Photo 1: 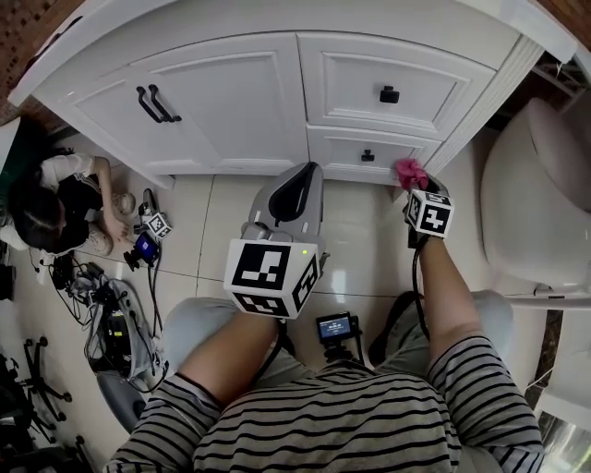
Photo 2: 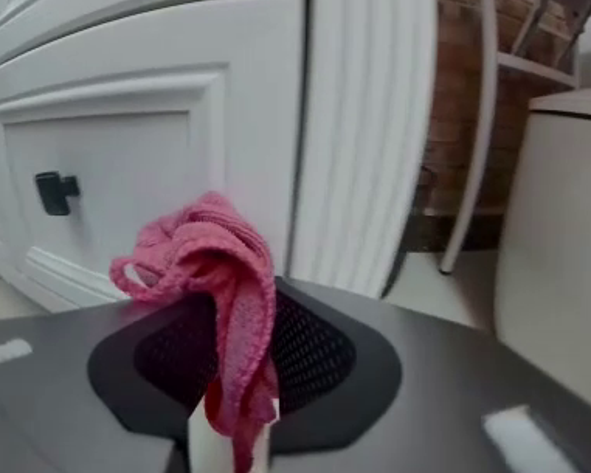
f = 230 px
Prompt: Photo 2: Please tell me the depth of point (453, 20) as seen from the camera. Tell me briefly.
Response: About 38.1 centimetres.

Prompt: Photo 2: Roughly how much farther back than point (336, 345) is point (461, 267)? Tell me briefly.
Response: It's 57.3 centimetres deeper.

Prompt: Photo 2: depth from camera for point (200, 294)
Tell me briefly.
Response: Roughly 8.9 centimetres from the viewpoint.

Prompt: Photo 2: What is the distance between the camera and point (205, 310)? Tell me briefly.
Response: About 9.3 centimetres from the camera.

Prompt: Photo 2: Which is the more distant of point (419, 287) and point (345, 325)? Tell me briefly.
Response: Point (419, 287) is further.

